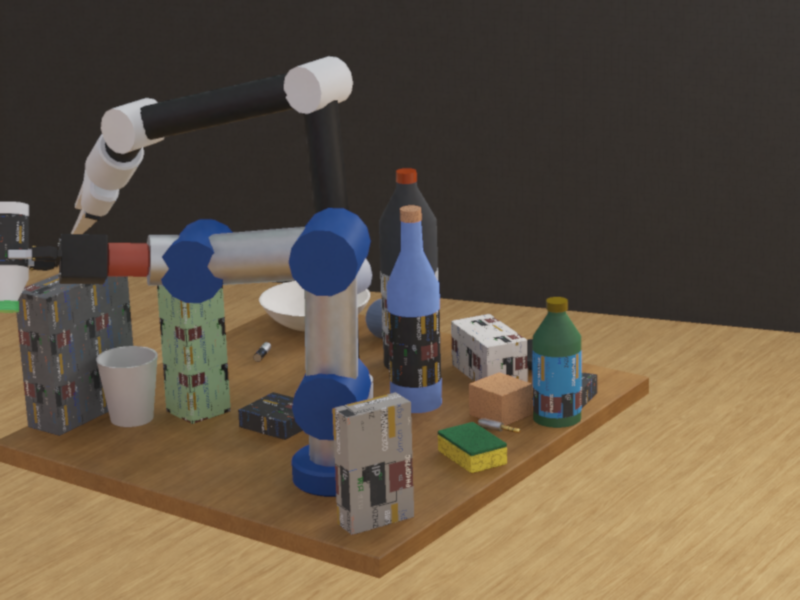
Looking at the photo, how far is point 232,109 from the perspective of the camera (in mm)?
2750

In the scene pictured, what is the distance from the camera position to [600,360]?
5.203 metres

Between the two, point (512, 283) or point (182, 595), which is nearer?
point (182, 595)

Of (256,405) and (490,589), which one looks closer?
(256,405)

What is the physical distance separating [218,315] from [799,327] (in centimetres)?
290.8

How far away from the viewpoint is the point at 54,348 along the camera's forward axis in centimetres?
273.5

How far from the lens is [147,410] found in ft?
9.190

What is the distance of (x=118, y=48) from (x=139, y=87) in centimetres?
13.2

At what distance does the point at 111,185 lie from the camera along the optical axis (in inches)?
115.11

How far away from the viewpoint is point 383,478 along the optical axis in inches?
96.37

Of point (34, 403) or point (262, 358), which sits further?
point (262, 358)

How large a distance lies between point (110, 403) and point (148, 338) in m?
2.690

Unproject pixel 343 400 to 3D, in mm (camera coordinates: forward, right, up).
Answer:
(2512, -74, -131)

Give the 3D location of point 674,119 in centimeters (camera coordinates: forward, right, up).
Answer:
(527.9, 75.3, 49.5)

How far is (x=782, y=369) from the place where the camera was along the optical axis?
16.743 ft

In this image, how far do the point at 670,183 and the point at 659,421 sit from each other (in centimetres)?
83.5

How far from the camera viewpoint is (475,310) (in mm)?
5605
